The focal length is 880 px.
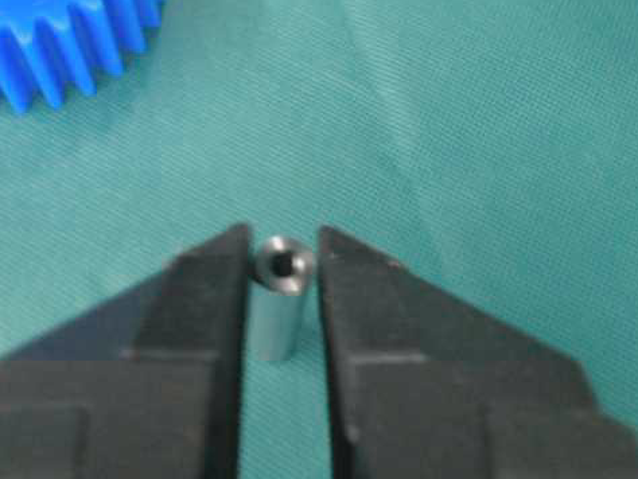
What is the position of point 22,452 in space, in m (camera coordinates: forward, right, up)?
(0.079, -0.027, -0.020)

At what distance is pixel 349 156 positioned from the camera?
0.229m

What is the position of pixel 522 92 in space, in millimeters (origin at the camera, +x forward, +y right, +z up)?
(238, 55, 40)

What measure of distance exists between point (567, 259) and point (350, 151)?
0.061 meters

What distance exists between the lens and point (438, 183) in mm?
226

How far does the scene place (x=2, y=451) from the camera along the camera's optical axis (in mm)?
79

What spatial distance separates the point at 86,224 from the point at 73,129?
0.093 ft

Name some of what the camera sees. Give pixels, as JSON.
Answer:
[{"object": "upright shaft", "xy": [279, 315]}]

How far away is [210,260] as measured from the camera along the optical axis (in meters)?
0.129

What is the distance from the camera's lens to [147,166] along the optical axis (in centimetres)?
22.7

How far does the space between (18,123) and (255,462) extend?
0.111m

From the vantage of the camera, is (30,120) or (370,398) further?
(30,120)

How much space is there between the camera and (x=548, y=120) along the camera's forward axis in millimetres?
235

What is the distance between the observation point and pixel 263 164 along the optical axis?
8.98 inches

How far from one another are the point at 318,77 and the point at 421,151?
0.036 m

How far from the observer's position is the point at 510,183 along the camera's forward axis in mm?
226

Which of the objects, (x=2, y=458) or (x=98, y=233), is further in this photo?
(x=98, y=233)

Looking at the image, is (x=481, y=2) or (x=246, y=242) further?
(x=481, y=2)
